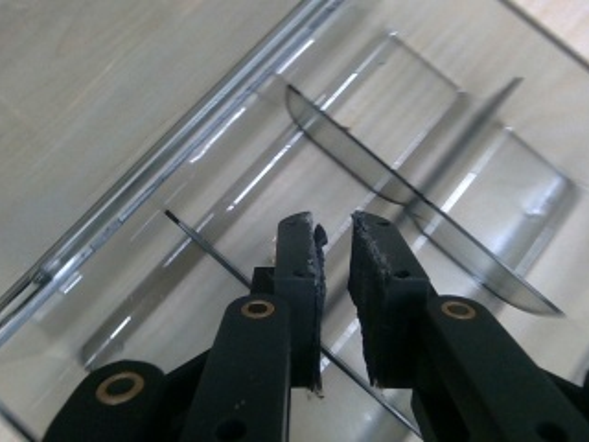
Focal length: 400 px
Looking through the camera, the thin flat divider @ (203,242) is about 15.0 centimeters away.
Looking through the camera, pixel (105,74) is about 16.1 centimeters away.
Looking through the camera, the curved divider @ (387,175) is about 14.8 centimeters away.
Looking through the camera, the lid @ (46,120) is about 15.6 centimeters away.
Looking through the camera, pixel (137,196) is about 10.8 centimeters away.
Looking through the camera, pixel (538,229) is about 16.1 centimeters away.
